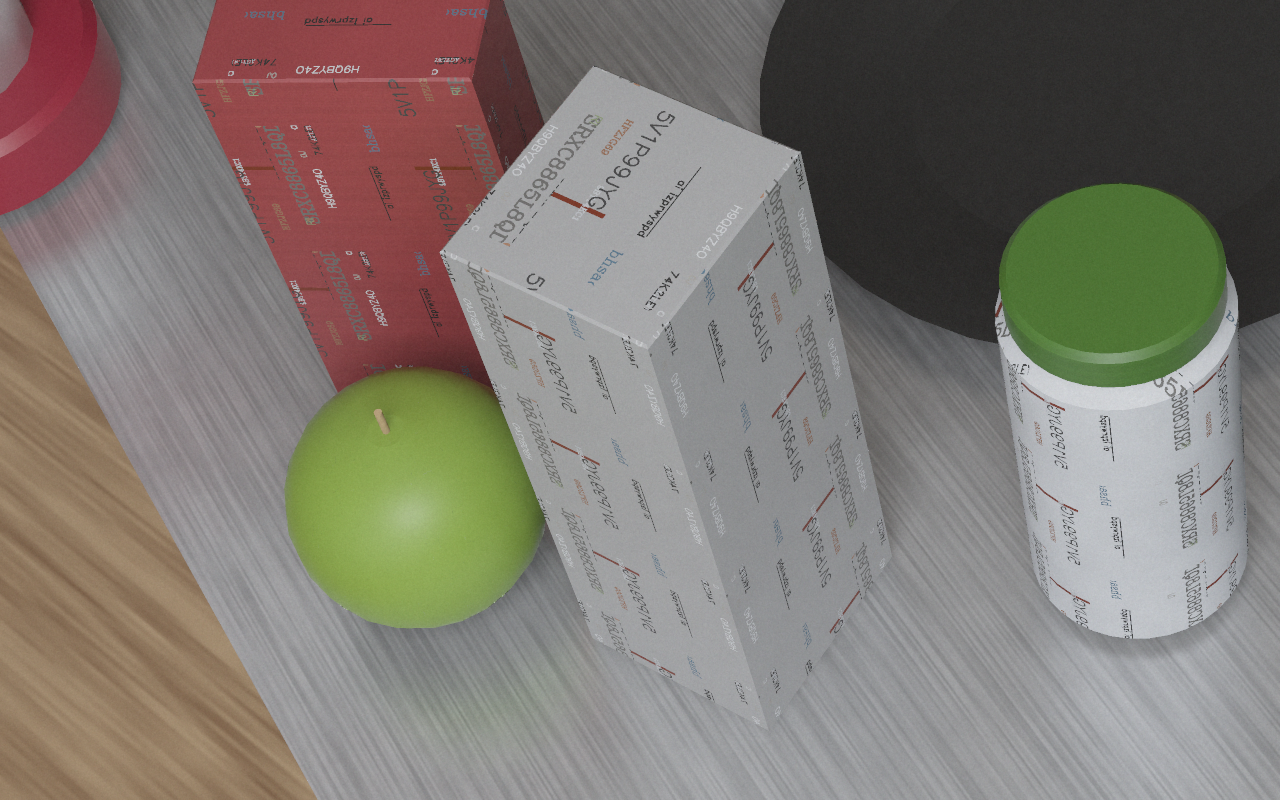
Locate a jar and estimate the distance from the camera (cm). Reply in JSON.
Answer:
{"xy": [1126, 407], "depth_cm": 81.6}

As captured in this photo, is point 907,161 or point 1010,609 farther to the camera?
point 907,161

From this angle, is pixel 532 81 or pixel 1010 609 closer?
pixel 1010 609

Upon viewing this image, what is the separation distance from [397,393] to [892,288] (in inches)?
6.76

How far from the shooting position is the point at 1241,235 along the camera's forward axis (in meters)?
0.990

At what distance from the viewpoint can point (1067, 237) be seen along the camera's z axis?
827 mm

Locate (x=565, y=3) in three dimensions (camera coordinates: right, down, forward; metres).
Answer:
(-0.027, -0.145, 1.115)

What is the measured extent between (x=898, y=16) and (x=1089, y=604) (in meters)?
0.258

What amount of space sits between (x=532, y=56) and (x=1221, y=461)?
348mm

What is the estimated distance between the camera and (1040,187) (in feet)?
3.352

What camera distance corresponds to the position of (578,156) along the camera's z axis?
2.634ft

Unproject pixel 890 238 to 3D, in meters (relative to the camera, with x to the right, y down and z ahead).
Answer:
(0.083, -0.054, 1.011)

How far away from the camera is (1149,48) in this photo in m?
1.047

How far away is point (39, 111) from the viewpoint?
1085 mm

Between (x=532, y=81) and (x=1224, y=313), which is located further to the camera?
(x=532, y=81)

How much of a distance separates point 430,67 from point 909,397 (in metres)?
0.211

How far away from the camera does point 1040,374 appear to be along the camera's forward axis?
824 millimetres

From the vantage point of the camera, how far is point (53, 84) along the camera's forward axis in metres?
1.091
